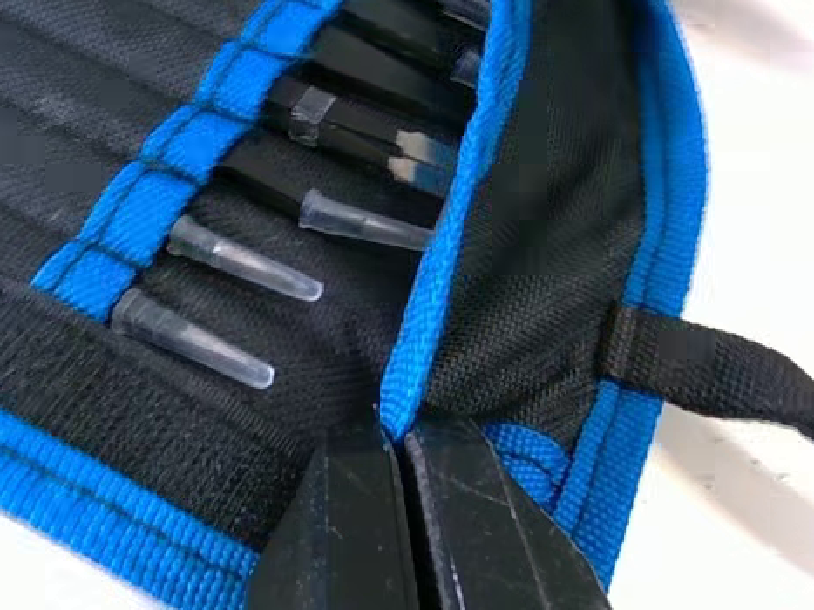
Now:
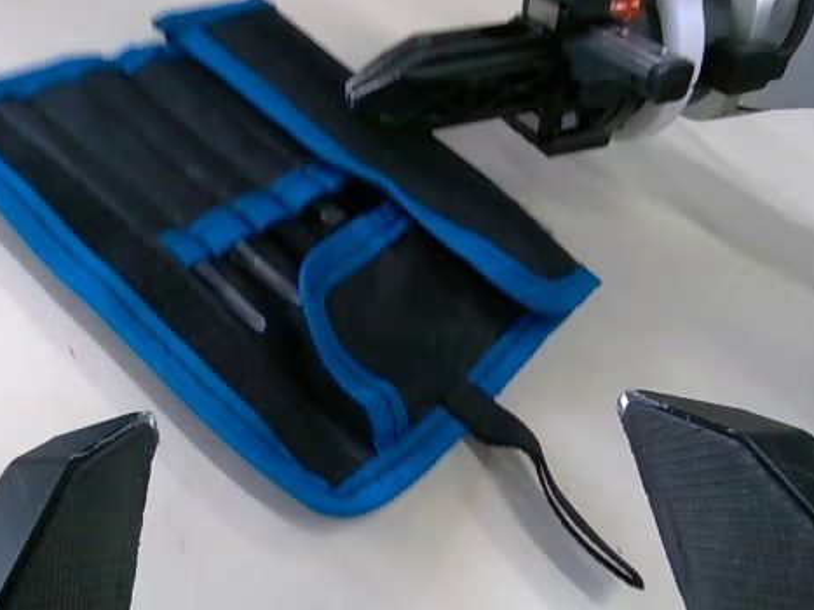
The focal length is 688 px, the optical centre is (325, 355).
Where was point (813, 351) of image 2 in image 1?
out of view
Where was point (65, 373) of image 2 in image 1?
out of view
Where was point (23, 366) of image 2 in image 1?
out of view
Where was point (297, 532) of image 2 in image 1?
out of view
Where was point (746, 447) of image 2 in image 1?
on the gripper
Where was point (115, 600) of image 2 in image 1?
on the gripper
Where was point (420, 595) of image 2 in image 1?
out of view
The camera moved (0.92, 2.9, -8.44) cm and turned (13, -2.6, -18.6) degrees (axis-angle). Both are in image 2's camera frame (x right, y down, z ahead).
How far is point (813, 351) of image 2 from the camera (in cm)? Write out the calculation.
Same point in image 1: out of view, so can't triangulate
Estimated depth ≈ 28.0 cm
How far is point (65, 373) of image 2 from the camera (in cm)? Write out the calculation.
Same point in image 1: out of view, so can't triangulate
Estimated depth ≈ 17.5 cm
